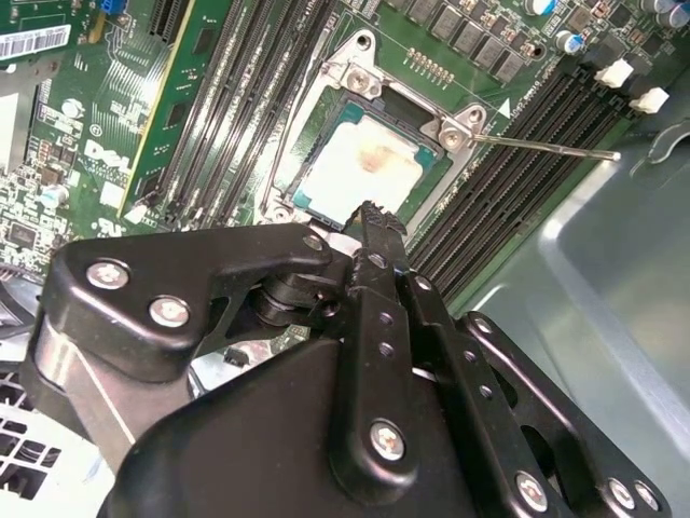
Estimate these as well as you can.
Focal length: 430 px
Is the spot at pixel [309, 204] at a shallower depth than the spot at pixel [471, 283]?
Yes

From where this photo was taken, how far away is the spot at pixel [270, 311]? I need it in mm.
Approximately 108 millimetres

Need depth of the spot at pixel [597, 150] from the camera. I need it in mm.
Approximately 187 millimetres

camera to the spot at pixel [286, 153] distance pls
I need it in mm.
Approximately 189 millimetres

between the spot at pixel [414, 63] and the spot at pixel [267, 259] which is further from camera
The spot at pixel [414, 63]

